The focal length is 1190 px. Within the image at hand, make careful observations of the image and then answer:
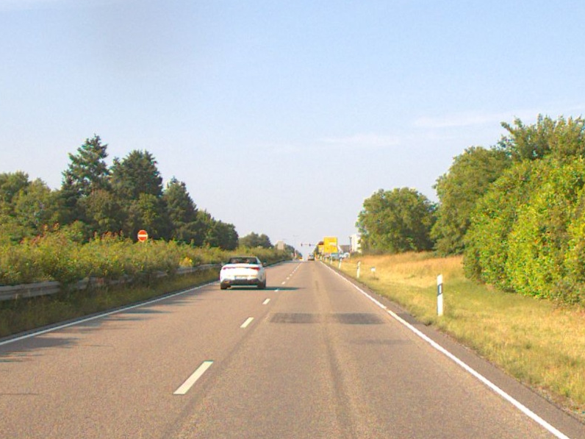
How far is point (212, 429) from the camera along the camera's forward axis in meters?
10.5

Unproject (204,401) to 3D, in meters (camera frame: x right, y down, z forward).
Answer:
(-0.92, 1.82, 12.47)

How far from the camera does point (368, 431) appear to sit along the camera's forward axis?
10.5m

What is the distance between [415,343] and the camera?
67.2ft

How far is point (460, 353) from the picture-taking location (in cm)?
1885

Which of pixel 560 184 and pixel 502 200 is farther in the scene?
pixel 502 200

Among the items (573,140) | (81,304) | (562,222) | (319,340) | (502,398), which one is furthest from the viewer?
(573,140)

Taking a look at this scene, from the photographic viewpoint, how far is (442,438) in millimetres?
9913

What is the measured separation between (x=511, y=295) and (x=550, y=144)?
12.0m

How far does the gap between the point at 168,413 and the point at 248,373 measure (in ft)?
13.1

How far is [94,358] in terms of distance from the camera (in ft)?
56.5

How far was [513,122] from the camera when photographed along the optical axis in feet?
175

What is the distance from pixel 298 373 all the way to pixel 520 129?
1568 inches

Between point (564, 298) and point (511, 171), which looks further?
point (511, 171)

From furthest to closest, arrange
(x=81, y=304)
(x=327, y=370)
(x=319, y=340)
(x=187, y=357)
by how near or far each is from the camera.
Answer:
(x=81, y=304) → (x=319, y=340) → (x=187, y=357) → (x=327, y=370)

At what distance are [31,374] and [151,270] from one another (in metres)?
30.5

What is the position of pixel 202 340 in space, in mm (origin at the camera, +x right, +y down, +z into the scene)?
(-1584, 2037, 20886)

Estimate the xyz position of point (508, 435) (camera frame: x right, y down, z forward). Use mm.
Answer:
(1880, 1791, 10206)

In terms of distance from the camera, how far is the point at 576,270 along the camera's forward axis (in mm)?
32118

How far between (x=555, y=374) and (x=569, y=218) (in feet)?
67.3

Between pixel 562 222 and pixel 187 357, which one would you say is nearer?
pixel 187 357

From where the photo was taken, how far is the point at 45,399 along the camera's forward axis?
1244cm

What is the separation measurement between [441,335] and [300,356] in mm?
5573
